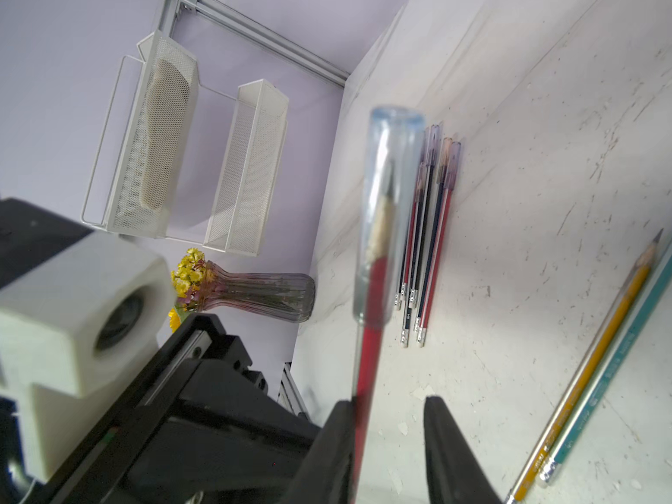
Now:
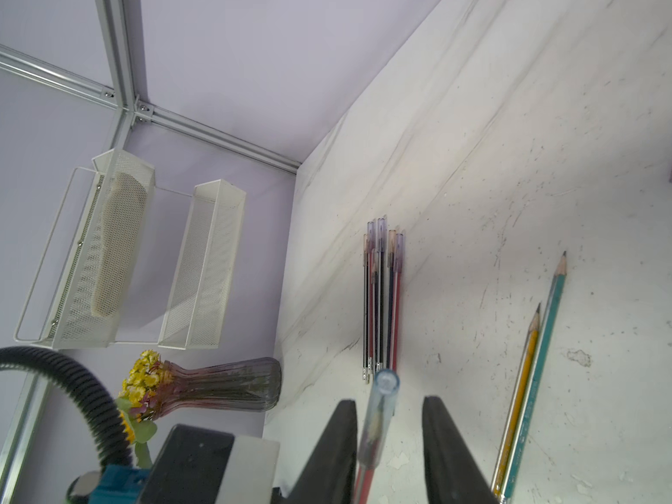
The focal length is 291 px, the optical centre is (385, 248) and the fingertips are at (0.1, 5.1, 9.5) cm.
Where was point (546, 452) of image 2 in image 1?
[629, 424]
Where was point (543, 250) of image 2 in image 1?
out of view
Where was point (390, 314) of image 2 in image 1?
[433, 237]
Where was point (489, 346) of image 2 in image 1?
[562, 283]
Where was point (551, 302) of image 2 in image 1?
out of view
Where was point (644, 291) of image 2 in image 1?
out of view
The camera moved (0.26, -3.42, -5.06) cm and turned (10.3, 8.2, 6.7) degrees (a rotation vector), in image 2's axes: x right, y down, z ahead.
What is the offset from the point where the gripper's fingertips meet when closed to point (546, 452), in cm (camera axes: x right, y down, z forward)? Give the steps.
In image 1: (629, 424)
Lens distortion: small
With the camera's turn undone = (629, 424) rotated by (-10.3, -8.2, -6.7) degrees = (610, 449)
Shift in x = 610 - 546 = 64 px
Pixels from centre = 610 - 385 = 225 px
Depth = (focal length * move right - pixels from centre * move ahead) / shift = (291 * 0.26 - 225 * (-5.06)) / 64 = (75.66 - (-1138.5)) / 64 = 1214.16 / 64 = 19.0 cm
Right of the camera: about 10.5 cm
Down from the camera: about 12.5 cm
From the fingertips = (right, down, depth) - fingertips = (10.5, 12.5, 19.0) - (0.1, 5.1, 9.5) = (10.4, 7.4, 9.5) cm
Between the fingers? no
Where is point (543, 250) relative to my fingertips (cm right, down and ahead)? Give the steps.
In image 1: out of view, so can't triangulate
Estimated depth: about 22.5 cm
Right of the camera = (x - centre x) * depth / focal length = (543 - 385) * 22.5 / 291 = 12.2 cm
Down from the camera = (y - centre y) * depth / focal length = (250 - 248) * 22.5 / 291 = 0.2 cm
From the fingertips = (right, down, depth) - fingertips = (12.2, 0.2, 22.5) - (0.1, 5.1, 9.5) = (12.1, -4.9, 13.0) cm
Between the fingers? no
